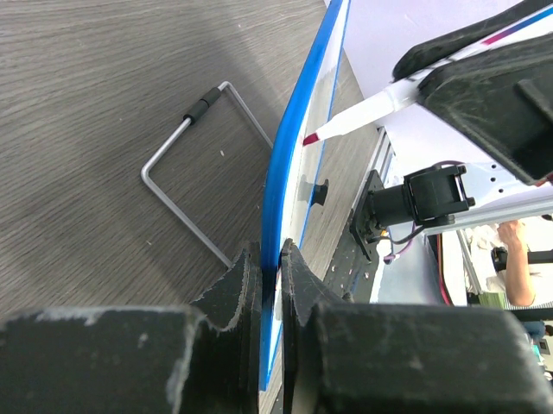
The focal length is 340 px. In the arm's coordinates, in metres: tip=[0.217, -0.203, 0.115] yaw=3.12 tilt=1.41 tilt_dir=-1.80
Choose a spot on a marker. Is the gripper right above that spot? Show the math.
Marker: pixel (398, 95)
Where the gripper would land: (137, 283)
Gap right in the picture ≈ -0.009 m, after correcting for the viewing angle (in raw pixels, the point is right of the landing spot)
Gap up in the picture ≈ 0.043 m
Picture right, in the arm's axes = (cos(yaw), sin(yaw)) = (cos(3.12), sin(3.12)) = (-1.000, 0.022)
Picture up, in the arm's axes = (-sin(yaw), cos(yaw)) = (-0.022, -1.000)
Move = gap right × picture right + gap up × picture up = -0.009 × (-1.000, 0.022) + 0.043 × (-0.022, -1.000) = (0.008, -0.043) m
Target = tip + move = (0.217, -0.203) + (0.008, -0.043) = (0.225, -0.246) m
Distance to move = √(0.008² + (-0.043)²) = 0.044 m
Lined up (within 0.02 m)? 0.044 ≥ 0.02, so no
